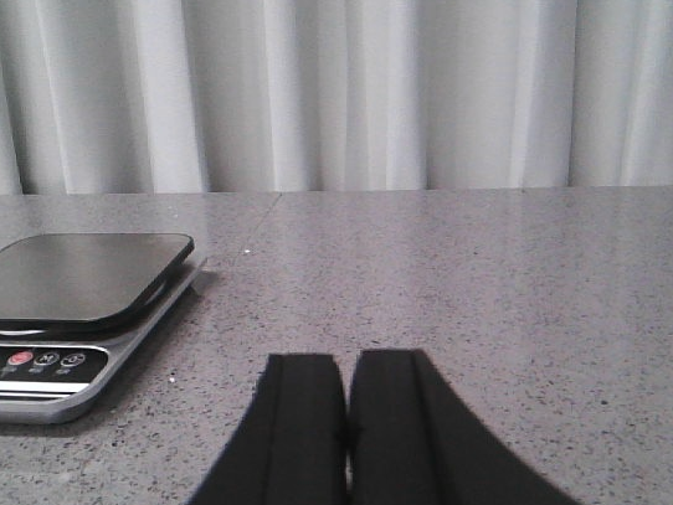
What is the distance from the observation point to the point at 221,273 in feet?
1.633

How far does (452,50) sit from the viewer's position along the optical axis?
27.24 inches

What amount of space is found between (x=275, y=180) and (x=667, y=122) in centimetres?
45.6

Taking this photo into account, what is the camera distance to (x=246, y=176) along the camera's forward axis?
30.34 inches

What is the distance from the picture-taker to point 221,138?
0.759m

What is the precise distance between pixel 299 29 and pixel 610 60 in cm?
34.8

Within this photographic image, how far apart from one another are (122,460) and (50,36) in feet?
1.908

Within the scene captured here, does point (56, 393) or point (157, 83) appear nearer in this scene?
point (56, 393)

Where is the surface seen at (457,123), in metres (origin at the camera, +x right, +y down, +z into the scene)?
(0.143, -0.153, 0.721)

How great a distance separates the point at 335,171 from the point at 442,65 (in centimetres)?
17.8

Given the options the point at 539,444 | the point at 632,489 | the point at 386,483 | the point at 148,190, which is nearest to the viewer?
the point at 386,483

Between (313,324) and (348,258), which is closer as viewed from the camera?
(313,324)

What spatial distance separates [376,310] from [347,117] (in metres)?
0.368

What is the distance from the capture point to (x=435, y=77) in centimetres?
70.6

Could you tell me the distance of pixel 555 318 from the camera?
0.408m

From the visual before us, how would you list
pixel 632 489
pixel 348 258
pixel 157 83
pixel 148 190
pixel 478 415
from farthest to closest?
pixel 148 190 > pixel 157 83 > pixel 348 258 > pixel 478 415 > pixel 632 489

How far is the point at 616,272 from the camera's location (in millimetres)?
475

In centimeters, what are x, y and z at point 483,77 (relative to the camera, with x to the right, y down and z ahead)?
(16.9, -20.1, 69.9)

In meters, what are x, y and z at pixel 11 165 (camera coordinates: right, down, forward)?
(-0.414, -0.111, 0.780)

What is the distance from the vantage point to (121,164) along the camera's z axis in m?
0.785

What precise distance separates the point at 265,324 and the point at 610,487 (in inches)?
8.85

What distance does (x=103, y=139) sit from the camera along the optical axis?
0.764 metres
